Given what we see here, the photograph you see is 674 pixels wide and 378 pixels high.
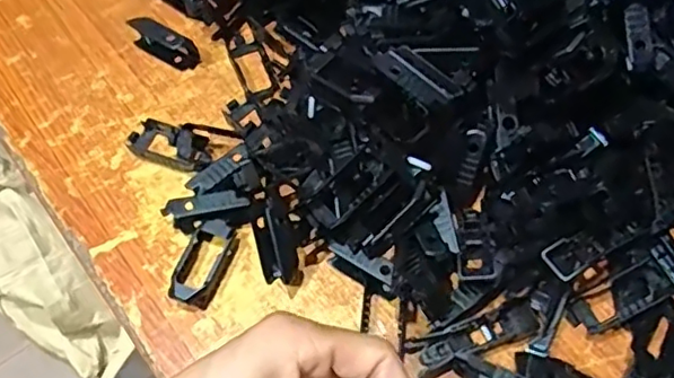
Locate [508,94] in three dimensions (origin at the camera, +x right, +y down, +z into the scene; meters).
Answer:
(0.094, -0.052, 0.353)

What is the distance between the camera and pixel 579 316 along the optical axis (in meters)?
0.337

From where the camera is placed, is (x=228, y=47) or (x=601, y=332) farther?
(x=228, y=47)

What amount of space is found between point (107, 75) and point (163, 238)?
12.5cm

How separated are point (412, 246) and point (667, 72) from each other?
0.157 m

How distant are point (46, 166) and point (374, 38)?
207 mm

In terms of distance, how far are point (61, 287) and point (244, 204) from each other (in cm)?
53.9

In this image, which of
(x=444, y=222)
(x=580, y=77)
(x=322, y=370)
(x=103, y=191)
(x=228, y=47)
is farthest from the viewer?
(x=228, y=47)

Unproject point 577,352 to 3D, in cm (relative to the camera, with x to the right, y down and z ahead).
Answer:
(12.4, 8.4, 33.0)

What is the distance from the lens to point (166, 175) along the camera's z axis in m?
0.378

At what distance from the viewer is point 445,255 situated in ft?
1.067

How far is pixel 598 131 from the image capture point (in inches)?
13.85

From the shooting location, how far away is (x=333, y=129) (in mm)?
359

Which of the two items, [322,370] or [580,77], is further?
[580,77]

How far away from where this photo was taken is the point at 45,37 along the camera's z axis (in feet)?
1.403

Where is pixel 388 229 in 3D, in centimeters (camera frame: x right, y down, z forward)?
(2.6, 2.1, 32.6)

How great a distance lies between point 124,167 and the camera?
382 mm

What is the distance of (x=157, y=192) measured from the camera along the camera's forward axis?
1.228 ft

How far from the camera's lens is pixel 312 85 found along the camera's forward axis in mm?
365

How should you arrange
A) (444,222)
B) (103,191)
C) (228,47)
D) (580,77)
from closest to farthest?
(580,77)
(444,222)
(103,191)
(228,47)

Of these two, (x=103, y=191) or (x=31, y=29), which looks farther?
(x=31, y=29)

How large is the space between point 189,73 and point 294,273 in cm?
15.9

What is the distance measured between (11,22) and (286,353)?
34.3cm
